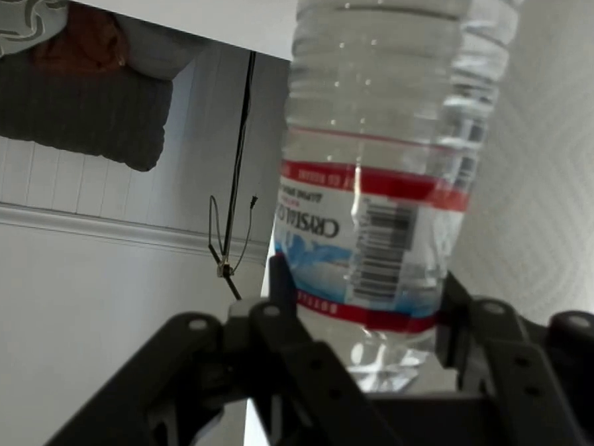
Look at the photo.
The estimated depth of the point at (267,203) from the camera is 182 cm.
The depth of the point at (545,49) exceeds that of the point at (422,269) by 6 cm.
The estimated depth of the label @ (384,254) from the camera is 13 cm.
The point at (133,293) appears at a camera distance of 180 cm.
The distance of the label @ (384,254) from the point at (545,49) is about 13 cm.
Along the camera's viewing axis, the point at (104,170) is 169 cm out.
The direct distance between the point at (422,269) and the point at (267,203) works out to 170 cm.
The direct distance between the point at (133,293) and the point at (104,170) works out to 47 cm.
